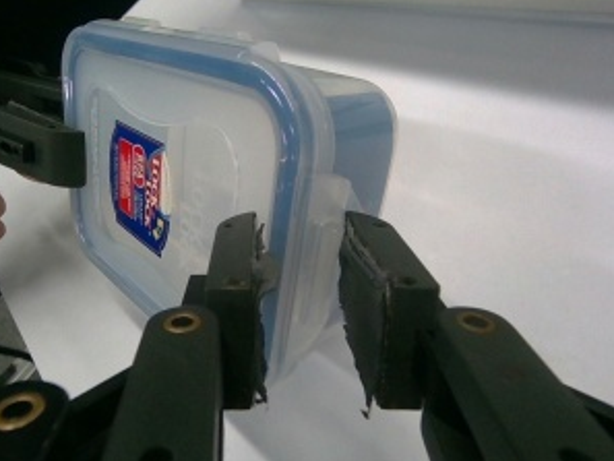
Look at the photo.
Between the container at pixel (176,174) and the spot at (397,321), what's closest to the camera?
spot at (397,321)
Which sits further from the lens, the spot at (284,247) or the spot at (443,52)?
spot at (443,52)
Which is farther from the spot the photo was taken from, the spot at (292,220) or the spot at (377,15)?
spot at (377,15)
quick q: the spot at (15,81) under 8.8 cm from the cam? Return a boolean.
false
